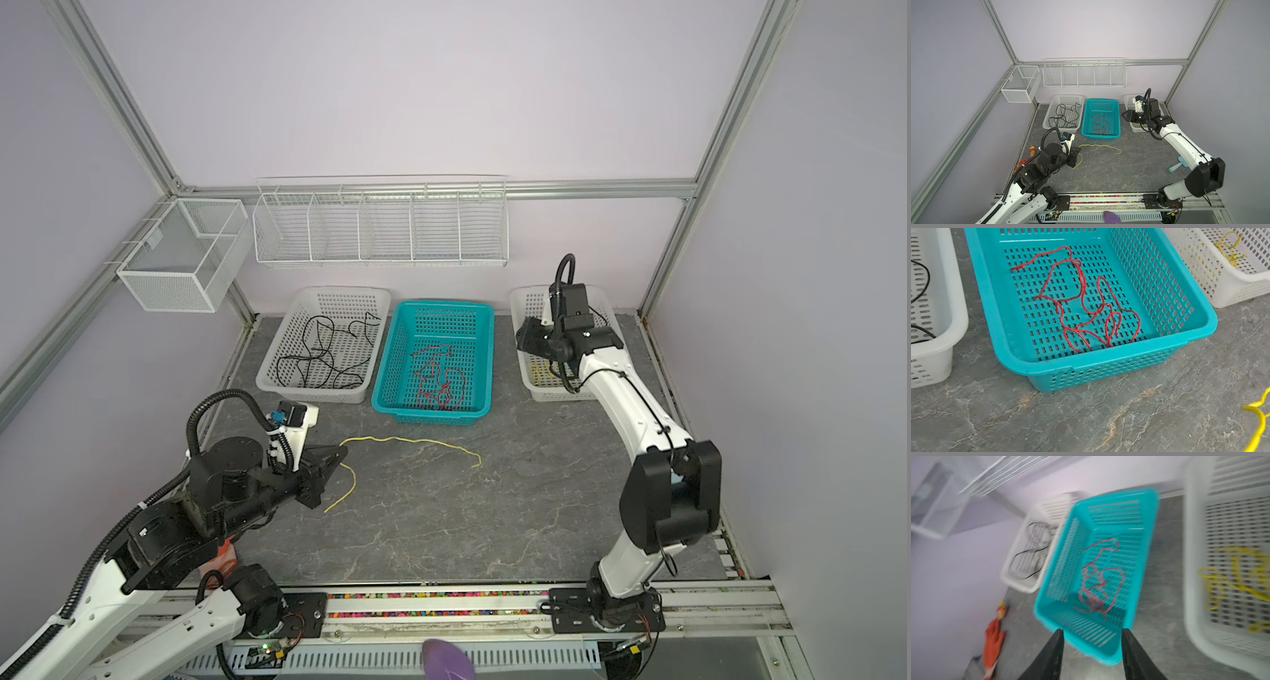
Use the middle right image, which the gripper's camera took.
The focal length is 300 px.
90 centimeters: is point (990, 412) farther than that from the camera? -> nope
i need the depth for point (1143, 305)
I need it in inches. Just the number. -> 19.6
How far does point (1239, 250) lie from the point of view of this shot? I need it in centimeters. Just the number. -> 65.0
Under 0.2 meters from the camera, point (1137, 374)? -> nope
